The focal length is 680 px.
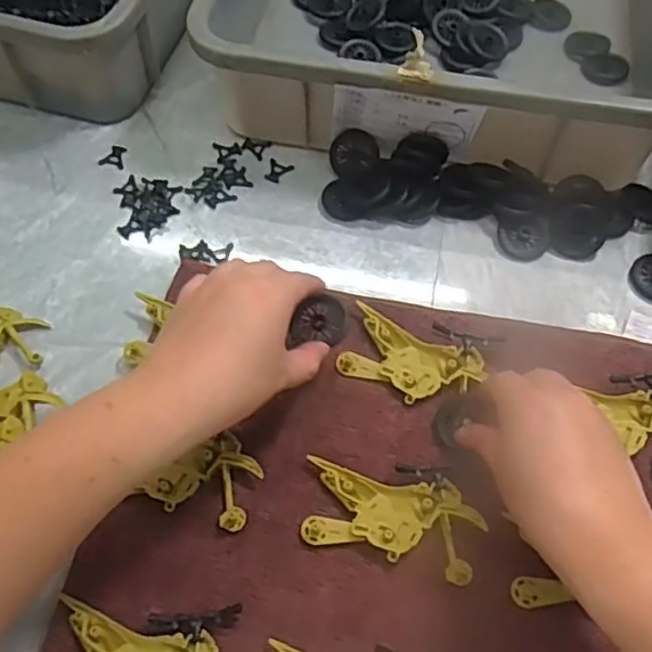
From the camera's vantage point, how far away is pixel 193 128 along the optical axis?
1.837ft

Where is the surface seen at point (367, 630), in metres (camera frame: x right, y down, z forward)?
(0.023, 0.168, 0.375)

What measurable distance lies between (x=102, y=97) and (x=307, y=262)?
21.7 cm

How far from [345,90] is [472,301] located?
17.5cm

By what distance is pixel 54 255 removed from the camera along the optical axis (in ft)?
1.635

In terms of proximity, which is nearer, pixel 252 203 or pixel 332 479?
pixel 332 479

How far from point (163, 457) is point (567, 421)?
0.645ft

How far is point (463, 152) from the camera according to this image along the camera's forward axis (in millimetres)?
513

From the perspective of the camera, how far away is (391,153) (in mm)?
523

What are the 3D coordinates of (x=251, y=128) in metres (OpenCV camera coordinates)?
(-0.059, -0.157, 0.539)

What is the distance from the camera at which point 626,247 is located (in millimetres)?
506

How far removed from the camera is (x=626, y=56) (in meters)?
0.597

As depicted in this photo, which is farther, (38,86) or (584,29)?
(584,29)

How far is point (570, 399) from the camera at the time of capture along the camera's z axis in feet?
1.142

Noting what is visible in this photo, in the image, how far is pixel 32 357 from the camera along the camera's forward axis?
44.4 centimetres

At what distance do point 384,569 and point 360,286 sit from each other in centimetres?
19.2

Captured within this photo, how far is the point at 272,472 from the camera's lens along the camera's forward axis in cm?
41.2

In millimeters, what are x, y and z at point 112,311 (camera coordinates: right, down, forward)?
(-150, -10, 479)

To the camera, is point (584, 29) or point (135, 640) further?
point (584, 29)

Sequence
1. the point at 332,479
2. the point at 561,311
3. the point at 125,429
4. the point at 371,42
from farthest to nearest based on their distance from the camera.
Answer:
the point at 371,42
the point at 561,311
the point at 332,479
the point at 125,429

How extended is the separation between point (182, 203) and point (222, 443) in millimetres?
204

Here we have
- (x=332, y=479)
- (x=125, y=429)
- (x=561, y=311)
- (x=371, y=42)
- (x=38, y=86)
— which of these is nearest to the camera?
(x=125, y=429)

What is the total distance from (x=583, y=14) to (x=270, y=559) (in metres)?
0.552
